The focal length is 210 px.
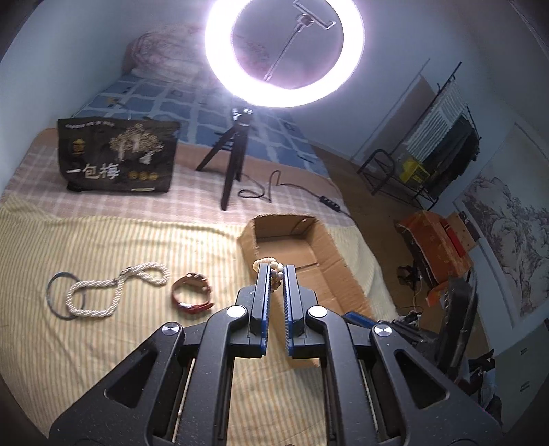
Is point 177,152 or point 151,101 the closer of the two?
point 177,152

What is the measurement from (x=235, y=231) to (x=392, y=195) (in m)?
2.286

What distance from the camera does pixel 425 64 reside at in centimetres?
131.0

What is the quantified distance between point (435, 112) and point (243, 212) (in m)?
2.025

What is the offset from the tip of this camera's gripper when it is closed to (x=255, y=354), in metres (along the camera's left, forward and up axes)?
(0.007, -0.066, -0.015)

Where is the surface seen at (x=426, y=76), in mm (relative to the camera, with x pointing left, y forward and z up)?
(-1605, 1427, 1478)

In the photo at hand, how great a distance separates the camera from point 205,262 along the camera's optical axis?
12.89 inches

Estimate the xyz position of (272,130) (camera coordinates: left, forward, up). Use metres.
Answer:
(0.012, 0.892, 0.384)

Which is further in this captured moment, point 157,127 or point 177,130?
point 177,130

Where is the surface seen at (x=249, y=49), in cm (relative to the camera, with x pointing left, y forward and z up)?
(12.9, 81.3, 83.5)

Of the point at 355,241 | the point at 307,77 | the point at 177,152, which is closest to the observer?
the point at 307,77

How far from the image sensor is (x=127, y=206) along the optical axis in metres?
0.315

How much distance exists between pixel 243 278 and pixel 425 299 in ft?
5.042

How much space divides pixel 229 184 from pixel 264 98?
7.20 inches

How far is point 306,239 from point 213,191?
0.758 ft

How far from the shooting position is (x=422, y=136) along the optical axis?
156.5cm

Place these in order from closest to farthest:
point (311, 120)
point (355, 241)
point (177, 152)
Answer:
point (177, 152)
point (355, 241)
point (311, 120)

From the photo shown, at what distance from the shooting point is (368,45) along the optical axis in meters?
1.203

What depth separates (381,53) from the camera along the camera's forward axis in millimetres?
1257

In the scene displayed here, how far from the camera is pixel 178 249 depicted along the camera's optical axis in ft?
1.037

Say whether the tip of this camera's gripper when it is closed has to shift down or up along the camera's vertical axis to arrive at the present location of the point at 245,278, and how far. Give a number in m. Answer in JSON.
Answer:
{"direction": "down", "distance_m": 0.069}

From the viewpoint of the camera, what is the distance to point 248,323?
0.076 metres

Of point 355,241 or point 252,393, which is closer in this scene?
point 252,393

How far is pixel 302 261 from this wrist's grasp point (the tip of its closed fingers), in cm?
30.1

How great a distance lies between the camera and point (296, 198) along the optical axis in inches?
22.63

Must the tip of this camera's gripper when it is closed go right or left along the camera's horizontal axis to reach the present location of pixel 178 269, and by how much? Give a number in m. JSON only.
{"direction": "left", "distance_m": 0.148}

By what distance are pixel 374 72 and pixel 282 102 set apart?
1.767m
